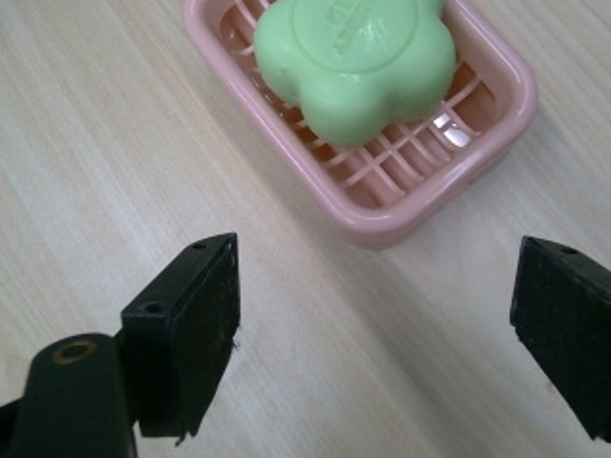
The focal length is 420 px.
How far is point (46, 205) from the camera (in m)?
0.183
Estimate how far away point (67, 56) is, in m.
0.194
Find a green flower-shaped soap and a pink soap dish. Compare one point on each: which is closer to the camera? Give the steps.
Green flower-shaped soap: pixel (354, 56), depth ~ 12.4 cm
Pink soap dish: pixel (382, 184), depth ~ 16.1 cm
Depths: 12.4 < 16.1
Closer: green flower-shaped soap
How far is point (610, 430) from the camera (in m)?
0.068
